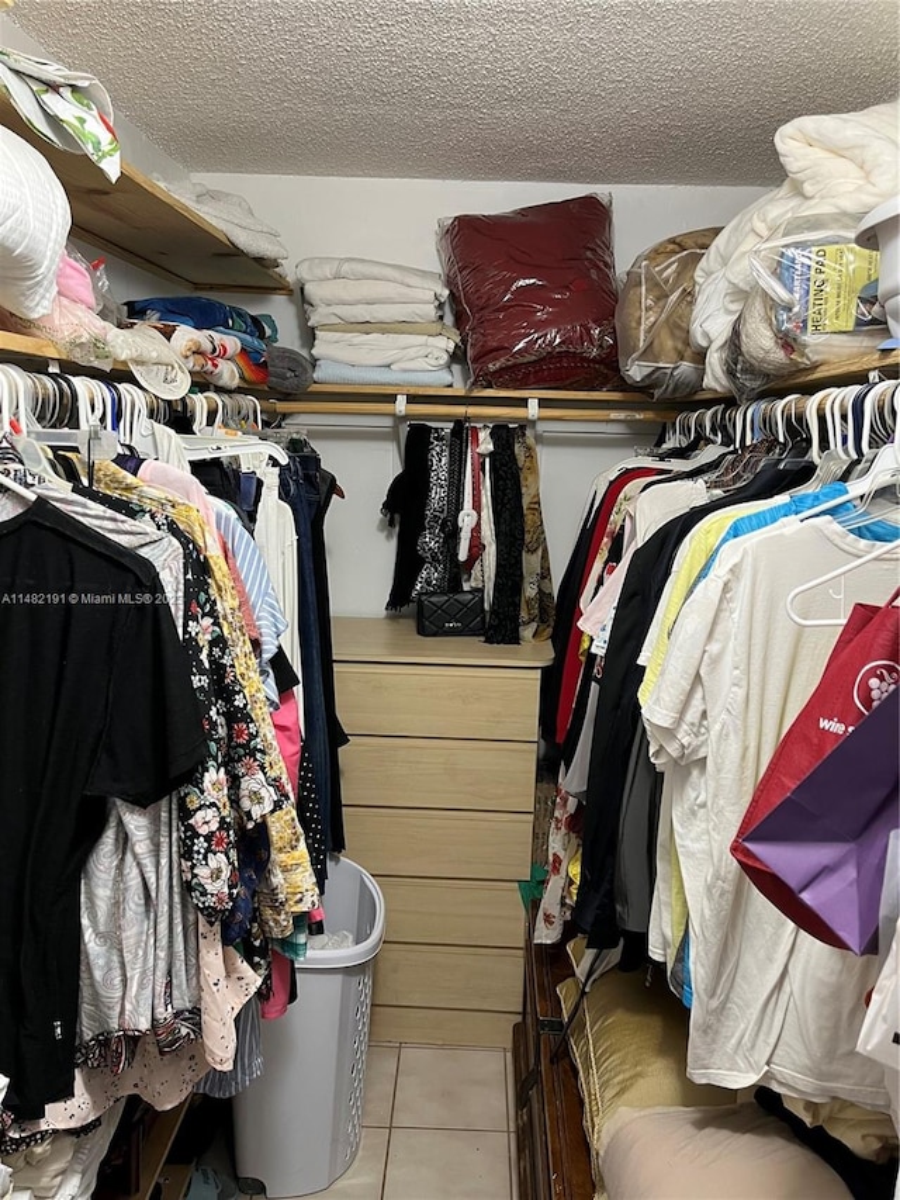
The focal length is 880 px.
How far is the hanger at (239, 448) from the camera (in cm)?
163.5
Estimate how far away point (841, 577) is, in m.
0.907
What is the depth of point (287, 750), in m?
1.493
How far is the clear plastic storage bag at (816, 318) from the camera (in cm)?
138.5
